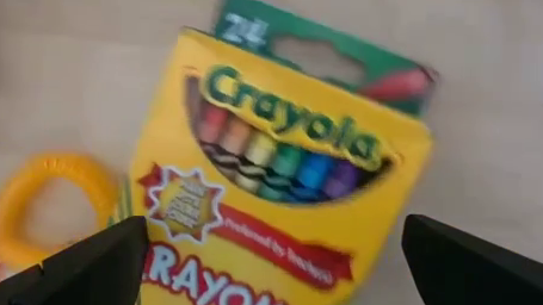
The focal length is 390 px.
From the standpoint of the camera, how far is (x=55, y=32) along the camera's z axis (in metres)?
0.137

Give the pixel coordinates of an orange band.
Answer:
(50, 204)

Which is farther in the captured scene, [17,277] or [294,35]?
[294,35]

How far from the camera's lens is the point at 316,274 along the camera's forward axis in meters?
0.100

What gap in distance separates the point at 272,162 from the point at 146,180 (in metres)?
0.035

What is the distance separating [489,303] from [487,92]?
0.228 feet

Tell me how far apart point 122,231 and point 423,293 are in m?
0.076

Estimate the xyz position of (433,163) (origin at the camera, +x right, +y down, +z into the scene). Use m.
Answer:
(0.050, 0.004, 0.125)

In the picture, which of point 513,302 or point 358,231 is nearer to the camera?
point 513,302

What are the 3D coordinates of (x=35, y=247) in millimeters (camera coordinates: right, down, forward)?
(-91, 36, 138)

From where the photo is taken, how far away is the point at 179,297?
10.3cm

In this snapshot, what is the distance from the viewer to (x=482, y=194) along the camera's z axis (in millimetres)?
124

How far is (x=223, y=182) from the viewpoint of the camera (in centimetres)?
10.0

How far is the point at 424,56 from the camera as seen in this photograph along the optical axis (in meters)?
0.124

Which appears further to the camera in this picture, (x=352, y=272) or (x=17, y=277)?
(x=352, y=272)

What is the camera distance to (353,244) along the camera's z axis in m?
0.099

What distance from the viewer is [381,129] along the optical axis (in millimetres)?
97

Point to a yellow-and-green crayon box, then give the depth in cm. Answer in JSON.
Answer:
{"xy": [273, 188], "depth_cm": 9.9}

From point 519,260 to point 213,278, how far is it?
0.230 feet
